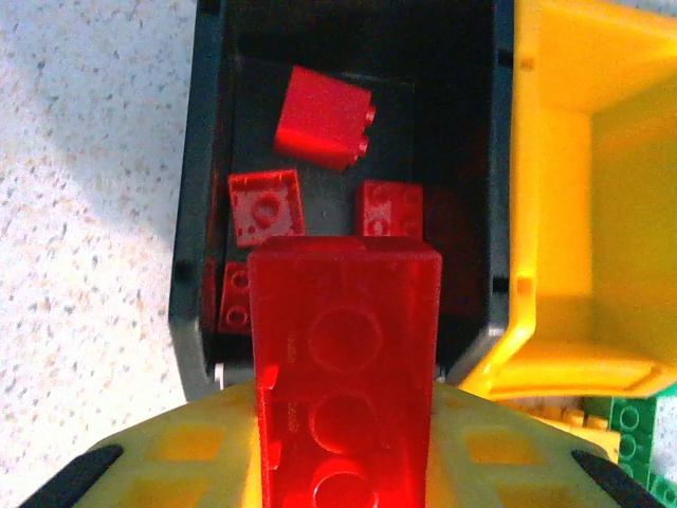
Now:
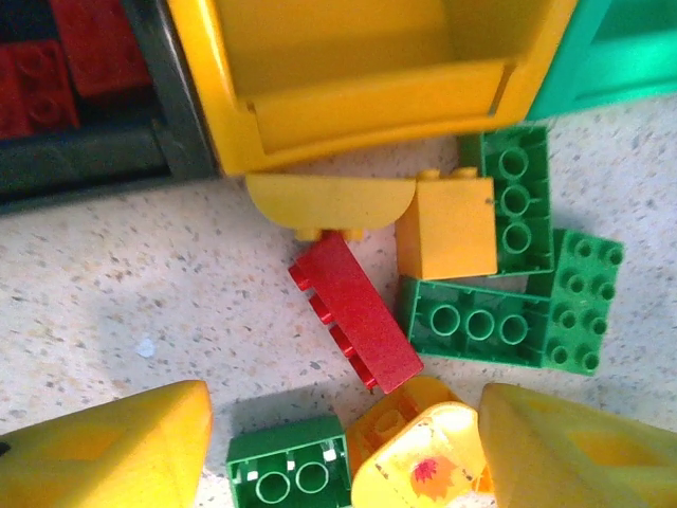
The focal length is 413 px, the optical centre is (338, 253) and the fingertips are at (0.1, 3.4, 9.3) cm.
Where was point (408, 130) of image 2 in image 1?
[573, 391]
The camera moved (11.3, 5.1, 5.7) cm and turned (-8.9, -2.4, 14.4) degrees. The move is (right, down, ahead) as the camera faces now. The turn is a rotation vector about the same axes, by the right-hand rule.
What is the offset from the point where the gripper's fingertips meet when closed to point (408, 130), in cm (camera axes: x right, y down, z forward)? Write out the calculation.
Same point in image 1: (573, 391)
Lens distortion: small
Without the rotation = (573, 391) rotated by (8.9, 2.4, -14.4) degrees = (609, 262)
Shift in x = 609 - 408 = 201 px
Pixels from centre = 609 - 338 = 271 px
Depth = (focal length * move right - pixels from centre * move ahead) / shift = (413 * 11.3 - 271 * 5.7) / 201 = (4666.9 - 1544.7) / 201 = 3122.2 / 201 = 15.5 cm
Right of the camera = (x - centre x) * depth / focal length = (408 - 338) * 15.5 / 413 = 2.6 cm
Down from the camera = (y - centre y) * depth / focal length = (130 - 253) * 15.5 / 413 = -4.6 cm
From the fingertips = (right, down, depth) - fingertips = (2.6, -4.6, 15.5) - (0.1, 3.4, 9.3) = (2.5, -8.0, 6.2) cm
If I closed now, would that point be between the fingertips? no
